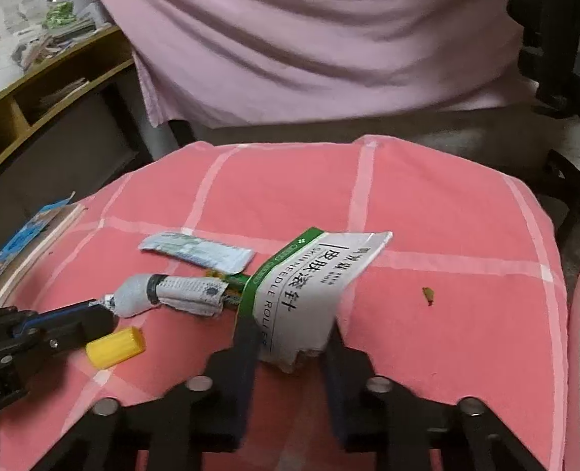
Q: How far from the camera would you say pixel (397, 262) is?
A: 14.3 cm
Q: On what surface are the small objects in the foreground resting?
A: A pink cloth with paler stripes
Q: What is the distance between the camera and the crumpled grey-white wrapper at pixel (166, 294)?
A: 14.6 cm
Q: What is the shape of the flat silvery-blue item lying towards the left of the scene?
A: The flat silvery-blue item is roughly rectangular.
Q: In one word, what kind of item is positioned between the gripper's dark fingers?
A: Packet
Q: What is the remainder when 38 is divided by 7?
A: The remainder is three
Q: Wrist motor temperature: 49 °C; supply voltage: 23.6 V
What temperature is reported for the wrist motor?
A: The wrist motor temperature is reported as 49 °C.
